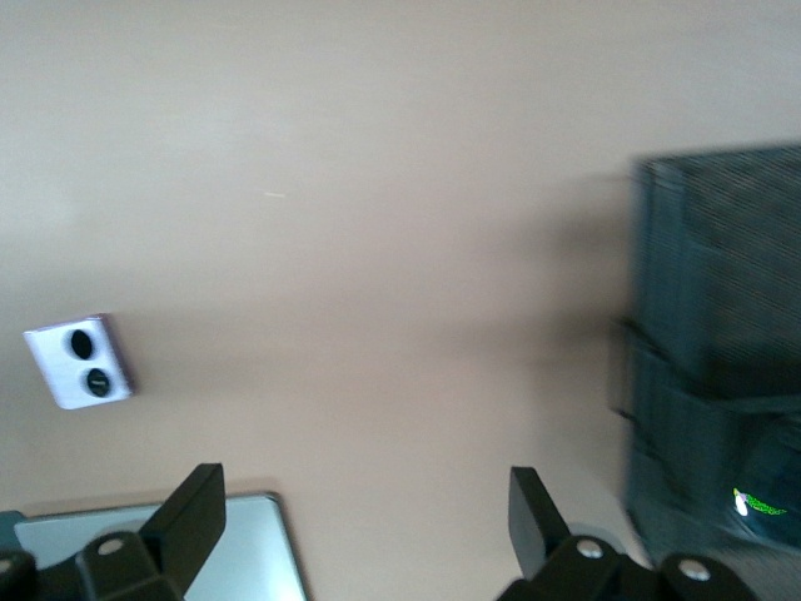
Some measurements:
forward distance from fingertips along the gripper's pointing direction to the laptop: 32.6 cm
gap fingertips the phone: 43.2 cm
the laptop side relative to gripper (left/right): left
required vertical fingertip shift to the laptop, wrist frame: down: 24.6 cm
